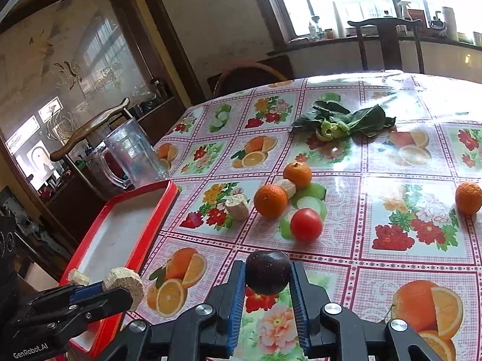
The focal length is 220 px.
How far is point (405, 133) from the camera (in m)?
0.269
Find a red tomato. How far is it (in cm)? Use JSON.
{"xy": [305, 222], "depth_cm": 19.9}
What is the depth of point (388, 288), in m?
0.152
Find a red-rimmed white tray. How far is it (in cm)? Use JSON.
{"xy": [120, 237], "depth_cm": 33.2}
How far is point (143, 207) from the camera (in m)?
0.371
